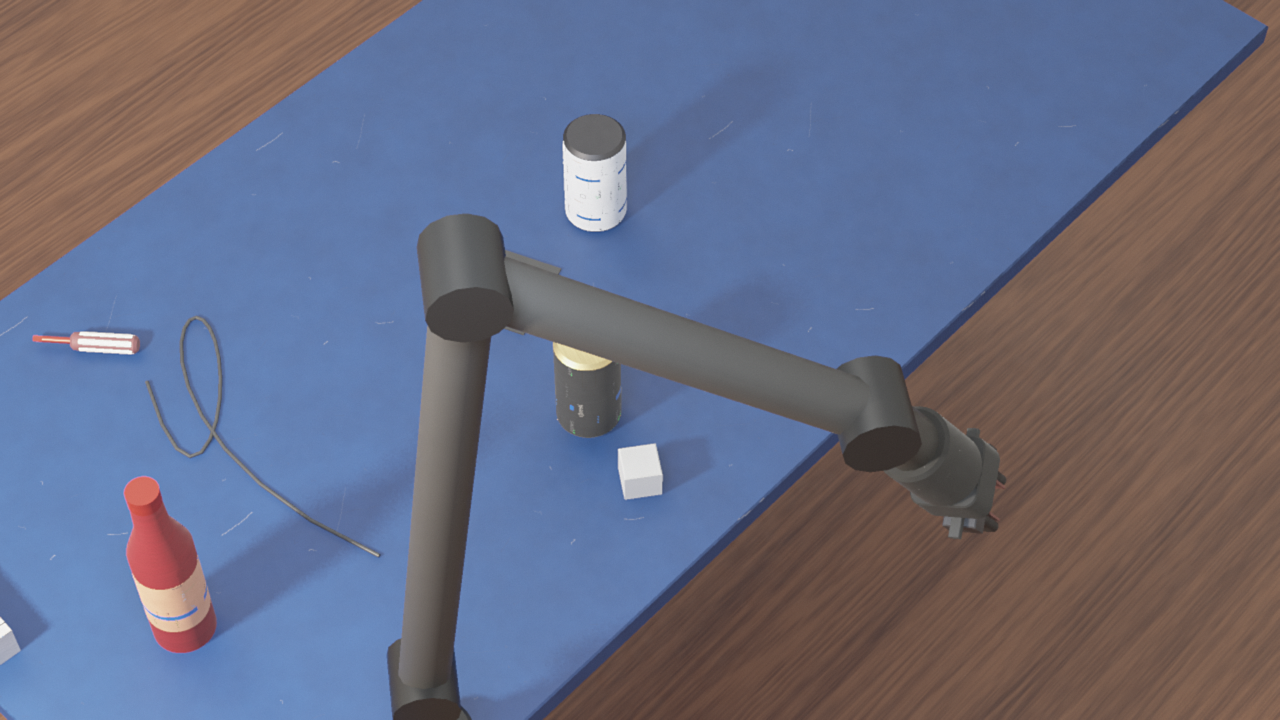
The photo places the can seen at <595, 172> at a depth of 8 ft.
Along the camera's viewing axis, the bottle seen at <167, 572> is 6 ft out.
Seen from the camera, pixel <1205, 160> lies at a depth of 11 ft.
